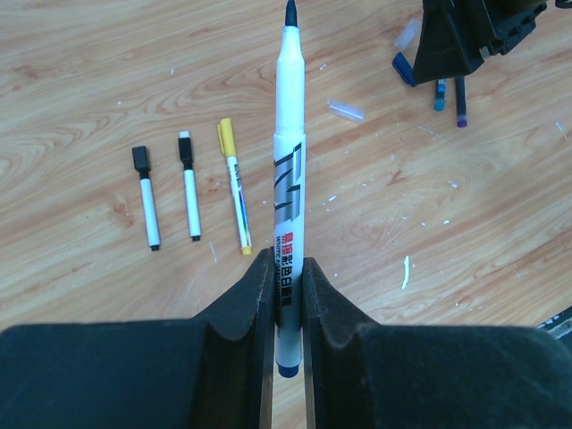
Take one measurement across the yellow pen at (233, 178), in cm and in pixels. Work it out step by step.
Actual size: about 14.1 cm
Endpoints: (223, 119), (246, 255)
Size in pixels = sqrt((246 - 223)^2 + (255 - 119)^2) = 138 px
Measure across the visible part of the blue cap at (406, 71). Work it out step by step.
Actual size: about 4.0 cm
Endpoints: (395, 56), (415, 85)
Size in pixels = sqrt((415 - 395)^2 + (85 - 56)^2) = 35 px
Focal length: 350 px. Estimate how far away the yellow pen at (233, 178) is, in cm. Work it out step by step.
Distance from the camera = focal length * actual size / size in pixels = 350 * 14.1 / 138 = 35.8 cm
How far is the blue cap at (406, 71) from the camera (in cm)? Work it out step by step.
Distance from the camera = focal length * actual size / size in pixels = 350 * 4.0 / 35 = 40.0 cm
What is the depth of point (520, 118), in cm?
40.4
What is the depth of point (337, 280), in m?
0.348
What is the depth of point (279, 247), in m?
0.118
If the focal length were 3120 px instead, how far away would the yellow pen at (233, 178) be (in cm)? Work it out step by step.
Distance from the camera = focal length * actual size / size in pixels = 3120 * 14.1 / 138 = 318.8 cm
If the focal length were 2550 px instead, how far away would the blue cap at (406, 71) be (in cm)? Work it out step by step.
Distance from the camera = focal length * actual size / size in pixels = 2550 * 4.0 / 35 = 291.4 cm
